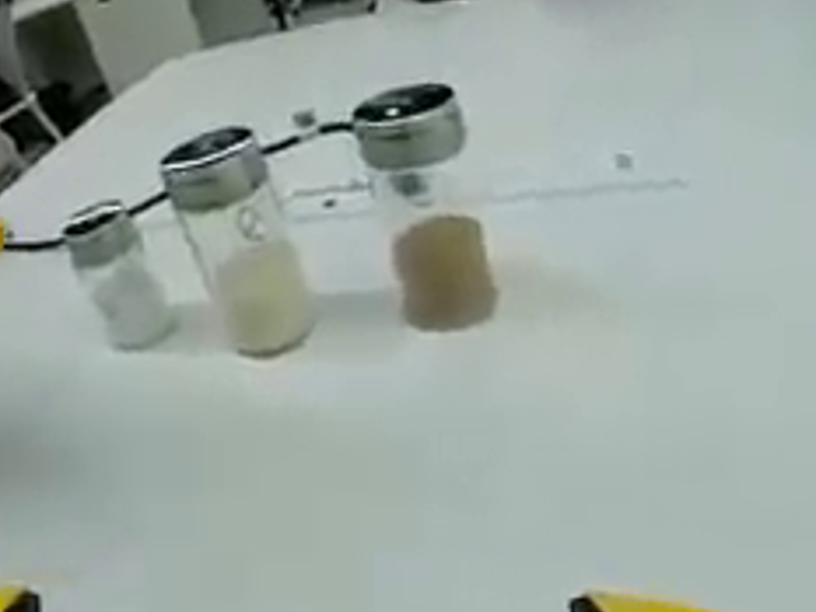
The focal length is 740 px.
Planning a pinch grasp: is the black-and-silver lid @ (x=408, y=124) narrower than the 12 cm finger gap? Yes.
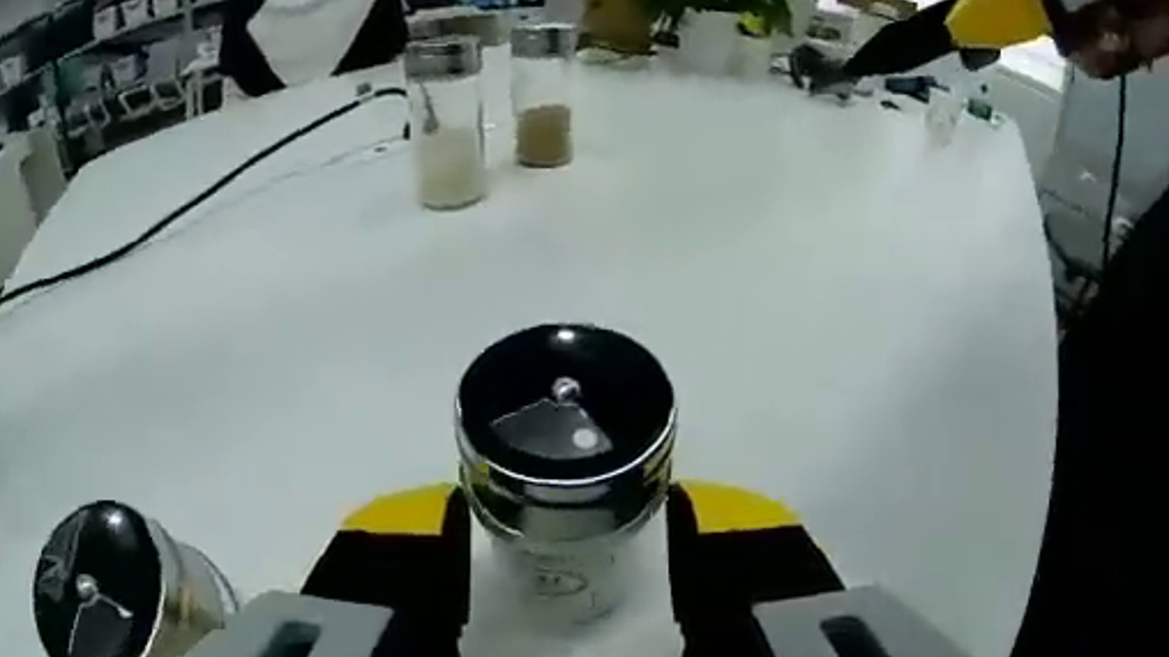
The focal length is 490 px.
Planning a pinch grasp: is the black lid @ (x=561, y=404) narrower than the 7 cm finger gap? Yes.
